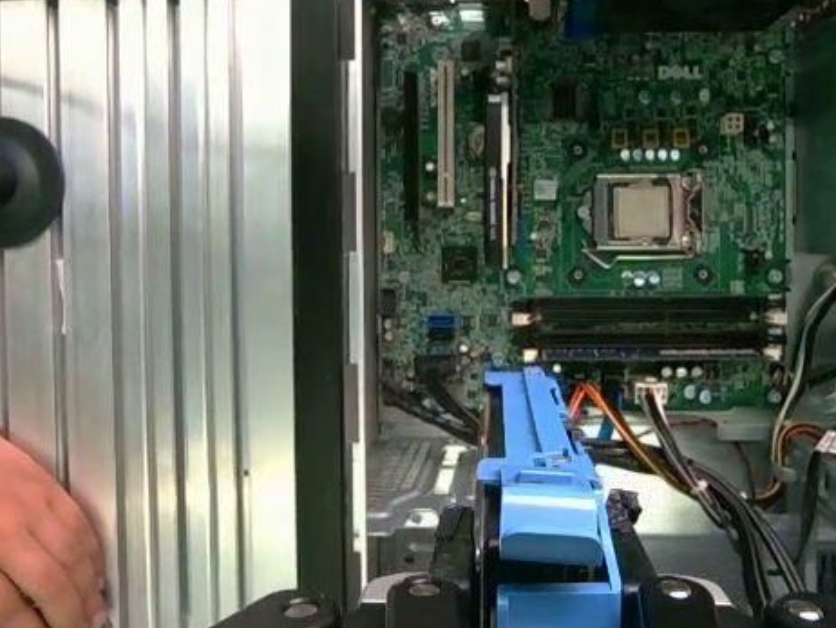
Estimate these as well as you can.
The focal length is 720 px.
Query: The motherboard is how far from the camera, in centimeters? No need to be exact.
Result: 43
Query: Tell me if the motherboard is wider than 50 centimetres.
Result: No
